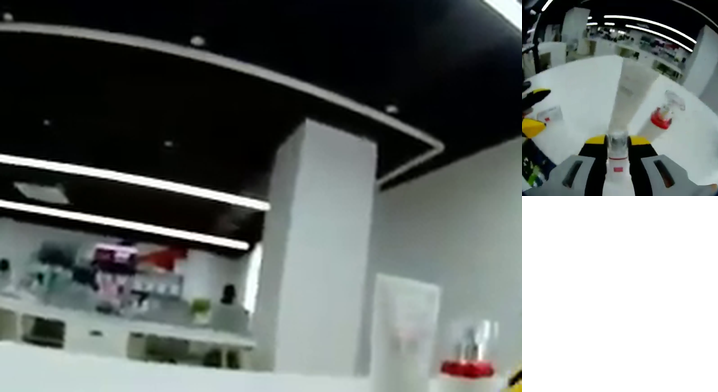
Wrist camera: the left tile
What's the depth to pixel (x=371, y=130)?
Around 334.5 centimeters.
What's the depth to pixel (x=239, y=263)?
Around 518.1 centimeters.
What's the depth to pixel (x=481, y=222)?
Around 276.3 centimeters.
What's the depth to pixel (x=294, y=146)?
Around 339.6 centimeters.
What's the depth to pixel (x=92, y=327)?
Around 204.0 centimeters.
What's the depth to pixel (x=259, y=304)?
Around 315.4 centimeters.
